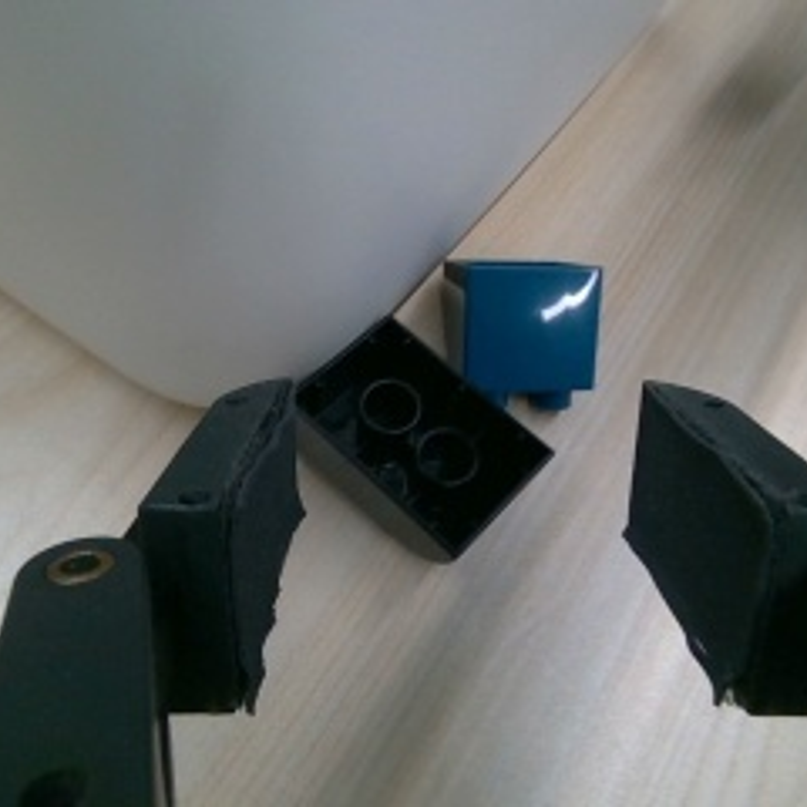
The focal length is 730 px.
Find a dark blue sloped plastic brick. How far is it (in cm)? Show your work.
Location: (526, 327)
Opposite edges: (521, 260), (521, 395)
Size in pixels = 395 - 260 = 135 px
Physical size ~ 3.1 cm
Distance from the camera = focal length * physical size / size in pixels = 730 * 3.1 / 135 = 16.8 cm
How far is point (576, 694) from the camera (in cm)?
15.0
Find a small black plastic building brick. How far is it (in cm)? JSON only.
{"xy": [425, 442], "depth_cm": 15.0}
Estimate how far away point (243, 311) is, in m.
0.131
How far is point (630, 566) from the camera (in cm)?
16.5
